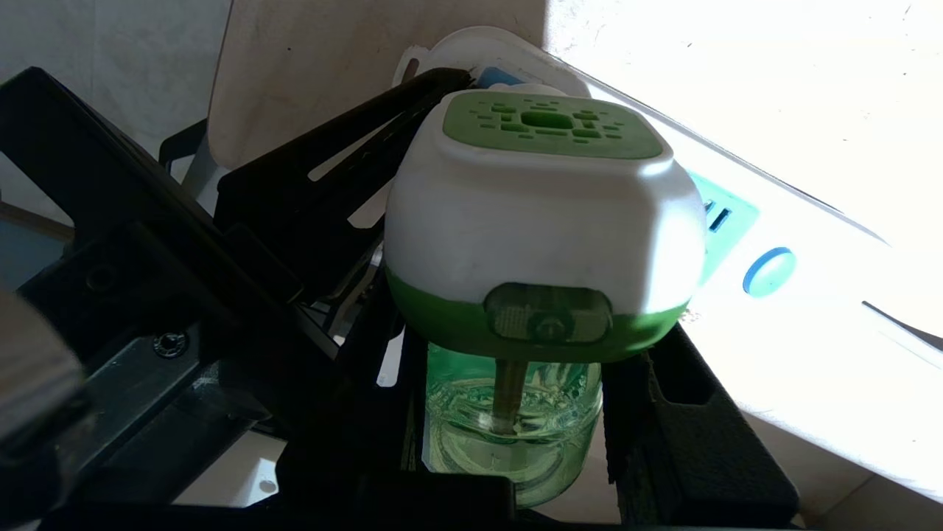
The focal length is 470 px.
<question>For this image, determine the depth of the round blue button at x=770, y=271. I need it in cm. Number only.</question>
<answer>16.9</answer>
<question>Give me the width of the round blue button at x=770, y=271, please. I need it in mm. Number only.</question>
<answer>21</answer>
